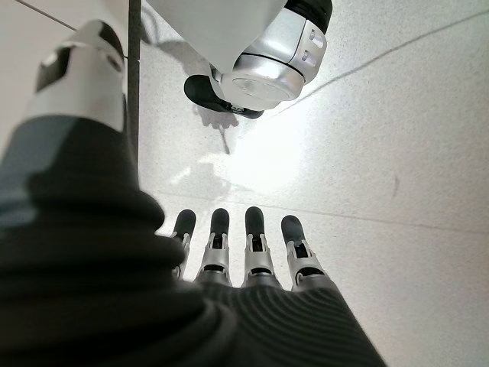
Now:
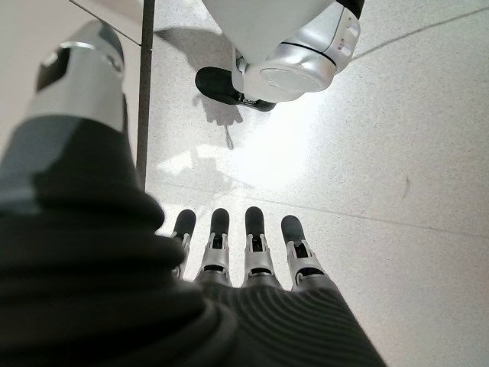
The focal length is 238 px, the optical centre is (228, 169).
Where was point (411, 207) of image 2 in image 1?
[401, 205]
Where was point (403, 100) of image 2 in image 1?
[387, 101]
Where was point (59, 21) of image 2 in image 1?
[42, 39]
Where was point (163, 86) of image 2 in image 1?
[152, 96]
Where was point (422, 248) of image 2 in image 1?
[414, 246]
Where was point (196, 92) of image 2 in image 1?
[185, 101]
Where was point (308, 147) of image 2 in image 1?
[297, 150]
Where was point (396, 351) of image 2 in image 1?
[394, 349]
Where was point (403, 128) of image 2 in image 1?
[389, 128]
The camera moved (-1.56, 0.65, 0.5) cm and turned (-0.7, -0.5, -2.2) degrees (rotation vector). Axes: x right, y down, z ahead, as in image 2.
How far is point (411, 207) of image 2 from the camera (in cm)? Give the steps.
In image 1: (401, 205)
Lens distortion: too large to triangulate
Depth ~ 57.1 cm
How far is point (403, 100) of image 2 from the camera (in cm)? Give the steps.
In image 1: (387, 101)
Lens distortion: too large to triangulate
Depth ~ 53.2 cm
